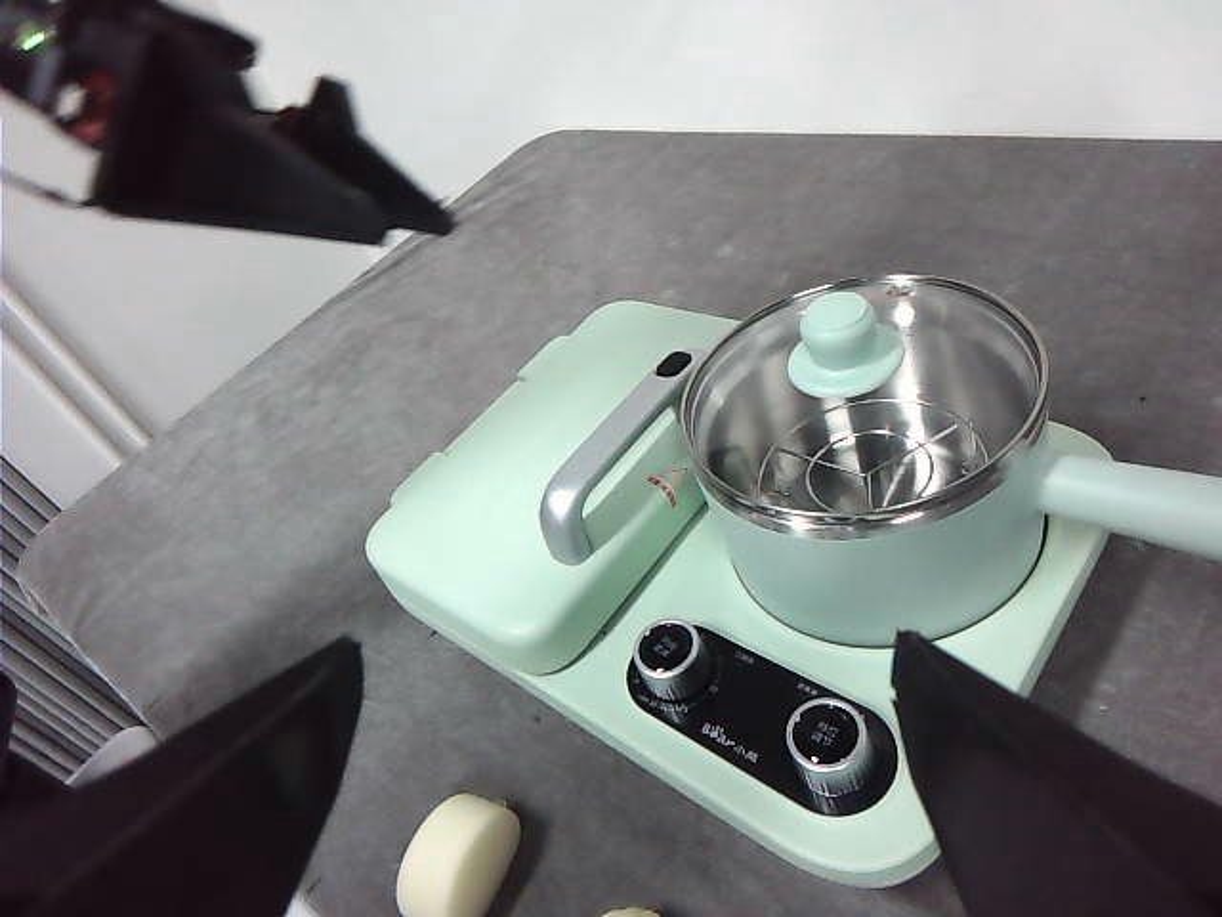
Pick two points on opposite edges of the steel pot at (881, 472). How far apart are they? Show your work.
Real size ≈ 15.8 cm
Edges: (902, 276), (993, 608)
Size in the image = √((993 - 902)² + (608 - 276)²) = 344 px
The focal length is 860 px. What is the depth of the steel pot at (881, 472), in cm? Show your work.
Distance from the camera = focal length × real size / size in the image = 860 × 15.8 / 344 = 39.5 cm
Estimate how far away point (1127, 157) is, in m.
0.664
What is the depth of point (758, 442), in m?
0.411
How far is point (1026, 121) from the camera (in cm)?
72.7
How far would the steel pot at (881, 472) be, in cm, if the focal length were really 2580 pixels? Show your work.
Distance from the camera = focal length × real size / size in the image = 2580 × 15.8 / 344 = 118.5 cm
